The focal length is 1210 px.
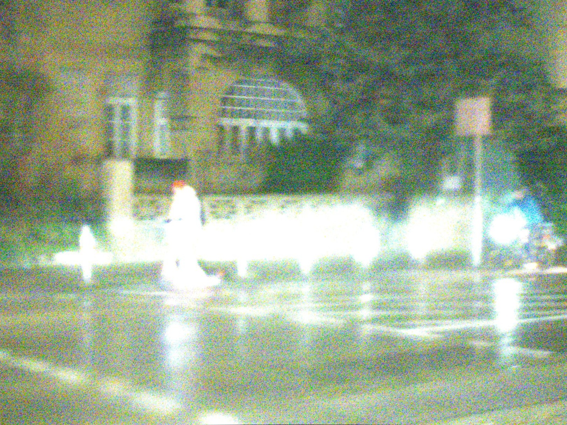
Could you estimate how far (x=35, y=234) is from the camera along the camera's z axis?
2550cm

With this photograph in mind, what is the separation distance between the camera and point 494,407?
335 inches

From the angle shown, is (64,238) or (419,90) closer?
(64,238)

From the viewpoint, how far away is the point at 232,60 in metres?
29.9

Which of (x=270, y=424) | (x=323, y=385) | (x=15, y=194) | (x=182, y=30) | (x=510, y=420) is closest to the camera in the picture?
(x=270, y=424)

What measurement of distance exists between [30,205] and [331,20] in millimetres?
12082

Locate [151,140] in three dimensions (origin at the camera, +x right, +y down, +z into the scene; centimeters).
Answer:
(-333, -181, 3070)

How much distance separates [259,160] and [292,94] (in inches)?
185

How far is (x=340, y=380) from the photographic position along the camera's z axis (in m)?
9.27

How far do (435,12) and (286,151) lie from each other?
5.10m

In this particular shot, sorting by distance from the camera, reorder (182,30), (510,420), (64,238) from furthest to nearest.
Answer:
(182,30)
(64,238)
(510,420)

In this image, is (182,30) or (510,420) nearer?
(510,420)

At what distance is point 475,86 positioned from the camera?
1115 inches

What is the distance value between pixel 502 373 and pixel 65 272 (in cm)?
1139

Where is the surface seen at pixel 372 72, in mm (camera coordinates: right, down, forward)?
(2109, -3320, 28844)

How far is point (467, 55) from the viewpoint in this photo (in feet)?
98.1

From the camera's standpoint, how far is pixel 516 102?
27.8 meters

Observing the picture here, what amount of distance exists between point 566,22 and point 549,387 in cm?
3396

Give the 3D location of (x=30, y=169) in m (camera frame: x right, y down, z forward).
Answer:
(-4.73, -0.80, 22.76)

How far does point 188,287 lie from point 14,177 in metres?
6.26

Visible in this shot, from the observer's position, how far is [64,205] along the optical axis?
23222 mm

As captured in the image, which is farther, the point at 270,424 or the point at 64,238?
the point at 64,238

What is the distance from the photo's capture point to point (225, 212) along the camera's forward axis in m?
25.0
